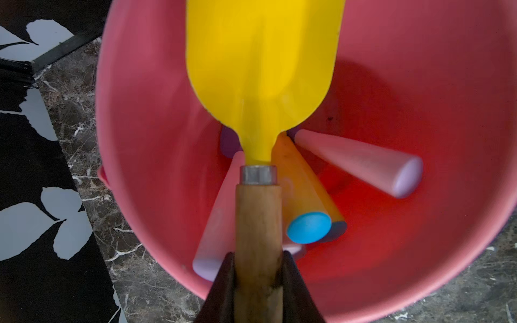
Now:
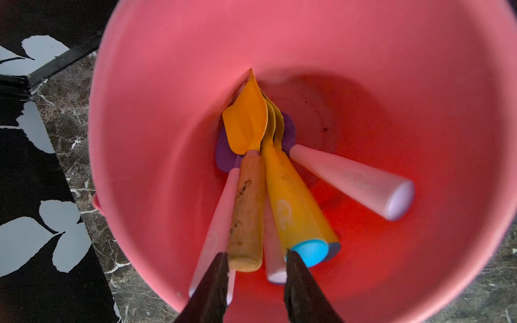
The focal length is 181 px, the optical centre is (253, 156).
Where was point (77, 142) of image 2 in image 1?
[80, 129]
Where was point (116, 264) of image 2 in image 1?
[117, 252]
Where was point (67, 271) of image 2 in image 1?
[68, 258]
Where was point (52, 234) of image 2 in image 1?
[54, 221]
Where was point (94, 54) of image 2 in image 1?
[98, 40]
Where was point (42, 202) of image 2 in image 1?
[44, 188]
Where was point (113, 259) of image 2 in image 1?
[113, 247]
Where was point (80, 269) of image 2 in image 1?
[81, 257]
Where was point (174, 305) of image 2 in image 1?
[178, 278]
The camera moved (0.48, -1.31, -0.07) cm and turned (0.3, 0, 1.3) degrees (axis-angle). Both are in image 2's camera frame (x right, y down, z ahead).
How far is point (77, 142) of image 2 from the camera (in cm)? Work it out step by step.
Match in image 1: (80, 129)
Lens distortion: small
Without the rotation = (80, 129) rotated by (-0.3, 0, -1.3) degrees = (80, 134)
Disparity in y = 134 - 142 = -8 px, too small to triangulate
Estimated depth: about 32.9 cm
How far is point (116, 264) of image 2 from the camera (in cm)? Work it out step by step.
Match in image 1: (117, 252)
Lens distortion: small, but non-square pixels can throw off triangulation
Estimated depth: about 34.6 cm
